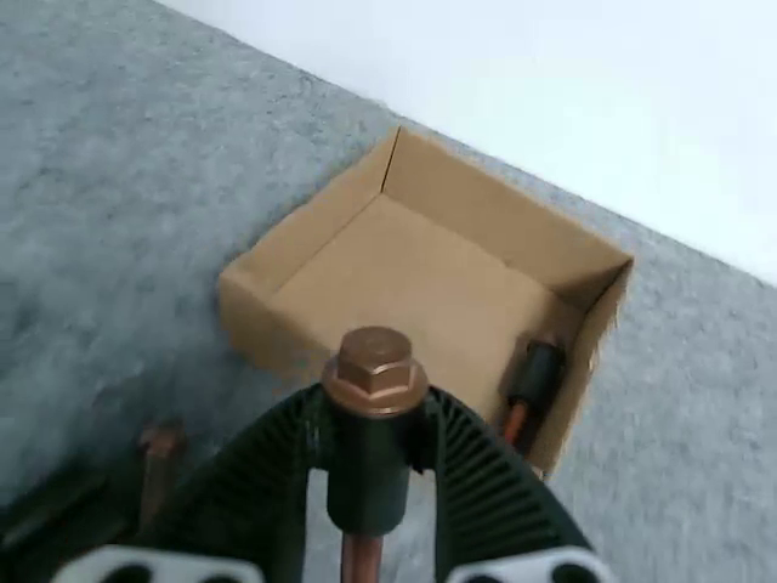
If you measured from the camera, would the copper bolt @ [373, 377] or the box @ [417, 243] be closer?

the copper bolt

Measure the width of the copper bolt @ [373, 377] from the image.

approximately 1.9 cm

